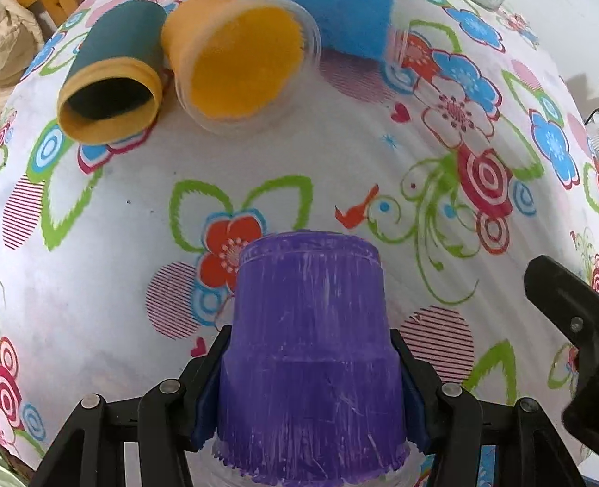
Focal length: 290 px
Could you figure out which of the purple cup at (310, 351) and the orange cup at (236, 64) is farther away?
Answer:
The orange cup
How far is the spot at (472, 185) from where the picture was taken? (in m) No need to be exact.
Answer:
~0.16 metres
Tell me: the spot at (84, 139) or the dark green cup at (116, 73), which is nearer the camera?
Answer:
The dark green cup at (116, 73)
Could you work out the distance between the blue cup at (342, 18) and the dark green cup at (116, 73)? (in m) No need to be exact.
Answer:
~0.13 metres
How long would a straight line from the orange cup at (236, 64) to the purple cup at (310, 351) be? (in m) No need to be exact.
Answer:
~0.15 metres
